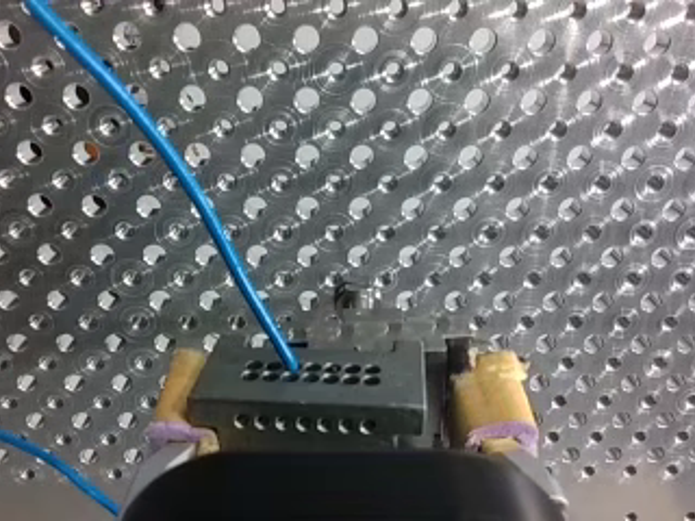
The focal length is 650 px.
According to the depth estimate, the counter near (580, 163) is 249 mm from the camera.
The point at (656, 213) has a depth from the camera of 259 mm.
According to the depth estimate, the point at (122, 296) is 262 mm from the camera.
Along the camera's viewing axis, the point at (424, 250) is 260 mm out.
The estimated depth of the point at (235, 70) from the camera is 228 mm.
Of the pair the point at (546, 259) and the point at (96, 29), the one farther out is the point at (546, 259).
